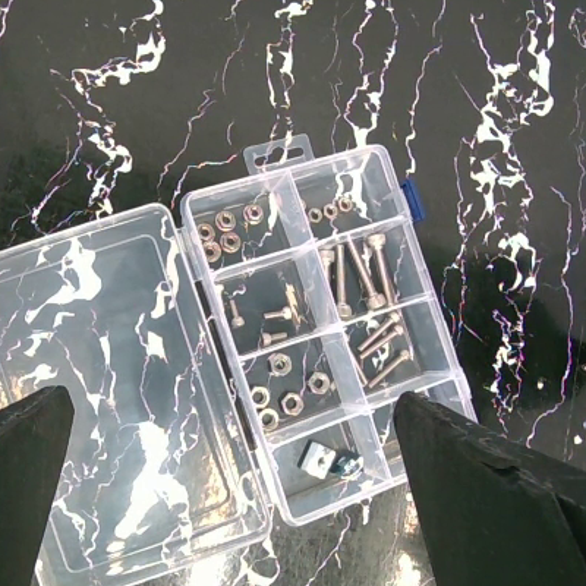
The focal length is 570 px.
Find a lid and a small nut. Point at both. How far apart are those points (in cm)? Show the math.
Lid: at (87, 308), depth ~ 34.3 cm
Small nut: at (292, 406), depth ~ 36.2 cm
Difference in the image plane ~ 13.9 cm
Depth difference = 36.2 - 34.3 = 1.9 cm
Straight-line distance = sqrt(difference in the image plane**2 + depth difference**2) = sqrt(13.9**2 + 1.9**2) = 14.0 cm
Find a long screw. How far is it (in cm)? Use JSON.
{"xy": [374, 298], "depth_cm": 37.0}
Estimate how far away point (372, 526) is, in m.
0.370
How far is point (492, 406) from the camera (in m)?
0.394
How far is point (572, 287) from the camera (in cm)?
41.4
